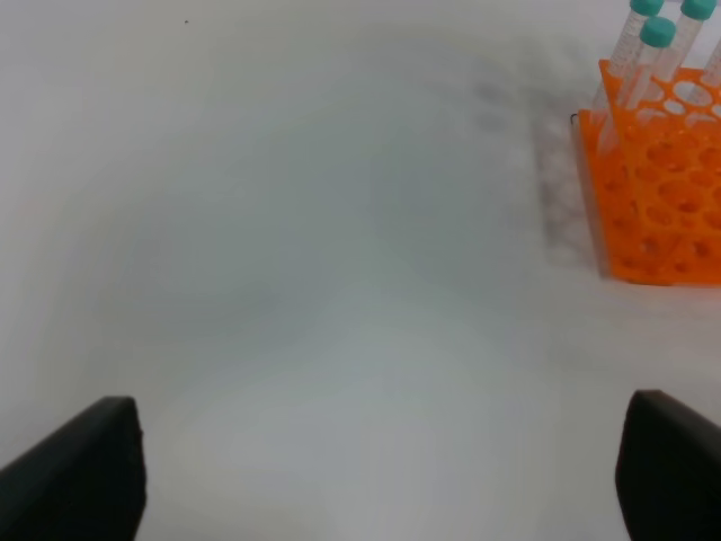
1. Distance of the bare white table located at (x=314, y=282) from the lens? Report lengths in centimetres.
approx. 43.9 centimetres
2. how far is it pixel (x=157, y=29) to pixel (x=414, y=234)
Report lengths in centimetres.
approx. 29.4 centimetres
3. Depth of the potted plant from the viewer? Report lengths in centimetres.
I can't find the potted plant in this picture.
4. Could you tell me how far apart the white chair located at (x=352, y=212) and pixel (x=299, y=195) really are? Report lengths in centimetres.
No white chair in view, so I can't say.
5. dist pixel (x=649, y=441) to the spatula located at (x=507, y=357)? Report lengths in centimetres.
I don't see a spatula.
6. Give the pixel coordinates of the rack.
(x=666, y=193)
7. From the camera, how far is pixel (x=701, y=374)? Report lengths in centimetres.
approx. 42.3 centimetres
